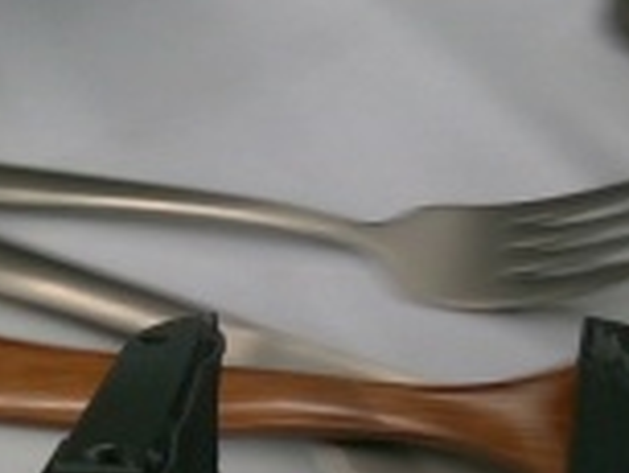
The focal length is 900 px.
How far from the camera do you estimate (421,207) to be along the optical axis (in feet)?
0.573

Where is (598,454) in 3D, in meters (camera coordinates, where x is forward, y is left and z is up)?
(0.091, -0.030, -0.023)

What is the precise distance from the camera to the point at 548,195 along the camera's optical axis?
0.174 meters

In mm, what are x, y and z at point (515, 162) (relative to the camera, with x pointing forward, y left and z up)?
(180, -40, 14)

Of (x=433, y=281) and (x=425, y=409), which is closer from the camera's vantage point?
(x=425, y=409)

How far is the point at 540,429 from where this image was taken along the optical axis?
12.3 centimetres

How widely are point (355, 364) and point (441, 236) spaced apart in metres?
0.031

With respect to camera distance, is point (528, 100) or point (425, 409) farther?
point (528, 100)

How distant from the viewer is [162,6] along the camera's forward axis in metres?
0.224

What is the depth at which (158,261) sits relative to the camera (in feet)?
0.575

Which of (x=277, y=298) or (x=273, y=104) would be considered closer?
(x=277, y=298)

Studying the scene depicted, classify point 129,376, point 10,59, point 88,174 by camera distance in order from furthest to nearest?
1. point 10,59
2. point 88,174
3. point 129,376

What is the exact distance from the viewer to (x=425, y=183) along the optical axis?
0.590 ft

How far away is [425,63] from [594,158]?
0.044m

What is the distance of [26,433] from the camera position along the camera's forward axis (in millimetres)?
157

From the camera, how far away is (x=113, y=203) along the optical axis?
0.180 m

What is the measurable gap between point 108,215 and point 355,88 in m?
0.060

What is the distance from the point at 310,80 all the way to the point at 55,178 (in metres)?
0.059

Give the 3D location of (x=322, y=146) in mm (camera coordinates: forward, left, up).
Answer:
(189, -2, 19)

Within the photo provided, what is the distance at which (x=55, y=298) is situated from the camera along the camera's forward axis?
16.8 centimetres

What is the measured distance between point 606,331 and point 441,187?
0.287ft

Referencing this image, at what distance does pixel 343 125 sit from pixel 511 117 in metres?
0.035

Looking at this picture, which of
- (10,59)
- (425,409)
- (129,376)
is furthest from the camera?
(10,59)
